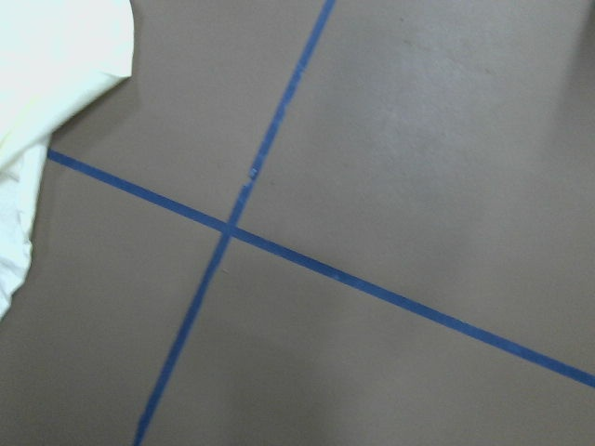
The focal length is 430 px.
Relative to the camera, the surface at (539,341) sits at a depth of 388 mm.
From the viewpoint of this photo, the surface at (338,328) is 397 mm away.
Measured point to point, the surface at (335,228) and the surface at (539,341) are 211 mm apart.
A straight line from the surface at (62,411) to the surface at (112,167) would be 234 mm long.
